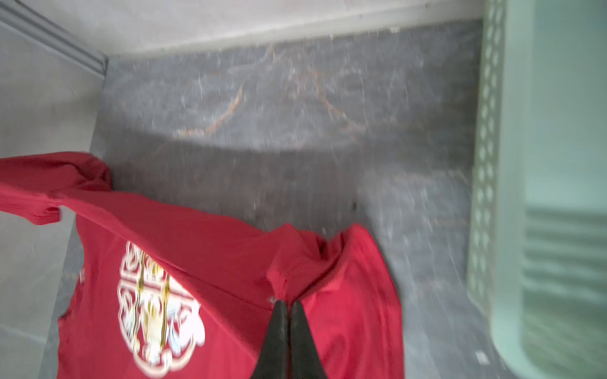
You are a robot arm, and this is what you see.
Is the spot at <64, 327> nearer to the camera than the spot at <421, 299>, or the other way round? spot at <421, 299>
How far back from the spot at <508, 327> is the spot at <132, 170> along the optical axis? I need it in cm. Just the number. 25.0
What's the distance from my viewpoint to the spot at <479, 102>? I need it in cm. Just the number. 17.4
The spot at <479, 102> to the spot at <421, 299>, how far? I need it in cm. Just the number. 16.0
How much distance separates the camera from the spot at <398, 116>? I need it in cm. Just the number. 20.1
